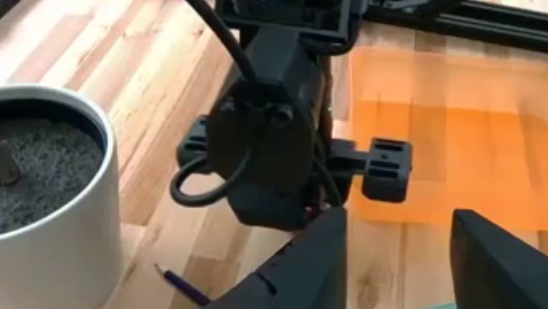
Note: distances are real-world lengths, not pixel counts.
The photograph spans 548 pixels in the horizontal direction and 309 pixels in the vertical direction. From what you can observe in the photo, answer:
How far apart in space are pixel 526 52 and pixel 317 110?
1.689ft

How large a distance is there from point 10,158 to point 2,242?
0.204 feet

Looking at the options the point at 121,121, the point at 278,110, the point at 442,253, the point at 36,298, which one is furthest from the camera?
the point at 121,121

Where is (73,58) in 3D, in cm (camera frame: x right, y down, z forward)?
(-22.4, -10.9, 63.1)

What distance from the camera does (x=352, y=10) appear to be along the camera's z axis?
0.290 metres

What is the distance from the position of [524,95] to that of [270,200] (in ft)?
1.269

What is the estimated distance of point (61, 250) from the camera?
0.343 meters

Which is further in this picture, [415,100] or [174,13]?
[174,13]

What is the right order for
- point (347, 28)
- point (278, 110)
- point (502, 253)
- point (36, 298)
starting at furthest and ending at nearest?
point (36, 298), point (347, 28), point (278, 110), point (502, 253)

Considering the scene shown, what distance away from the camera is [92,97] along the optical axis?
588 mm

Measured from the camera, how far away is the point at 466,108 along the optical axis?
1.932 ft

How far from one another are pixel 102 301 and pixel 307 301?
1.296 feet

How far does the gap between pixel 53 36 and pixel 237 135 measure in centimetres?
47.0

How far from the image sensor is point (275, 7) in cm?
29.5

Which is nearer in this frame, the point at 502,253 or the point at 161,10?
the point at 502,253

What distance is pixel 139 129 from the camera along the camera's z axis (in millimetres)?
556

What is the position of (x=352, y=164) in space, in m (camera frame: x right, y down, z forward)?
(0.057, 0.007, 0.370)

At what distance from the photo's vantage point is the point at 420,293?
43.2cm

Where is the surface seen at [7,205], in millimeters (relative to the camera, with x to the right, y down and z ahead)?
(-160, 31, 347)

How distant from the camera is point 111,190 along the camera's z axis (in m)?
0.365

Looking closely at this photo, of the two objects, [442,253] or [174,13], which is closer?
[442,253]

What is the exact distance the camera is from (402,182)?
0.366 metres

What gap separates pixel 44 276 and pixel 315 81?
0.213 m
